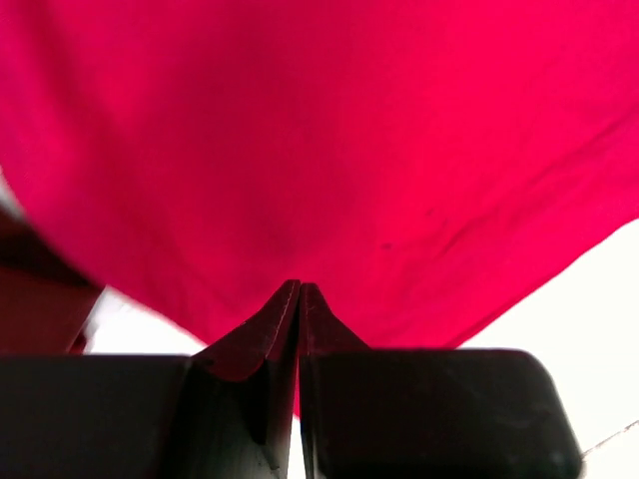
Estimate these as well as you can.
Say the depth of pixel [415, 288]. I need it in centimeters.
approximately 18.6 cm

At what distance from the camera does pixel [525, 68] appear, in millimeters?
approximately 143 mm

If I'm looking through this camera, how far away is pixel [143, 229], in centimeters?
approximately 14.4 cm

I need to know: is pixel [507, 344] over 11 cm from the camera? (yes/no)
yes

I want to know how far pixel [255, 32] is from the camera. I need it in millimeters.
approximately 121 mm

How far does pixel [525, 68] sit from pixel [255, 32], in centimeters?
approximately 9.9 cm

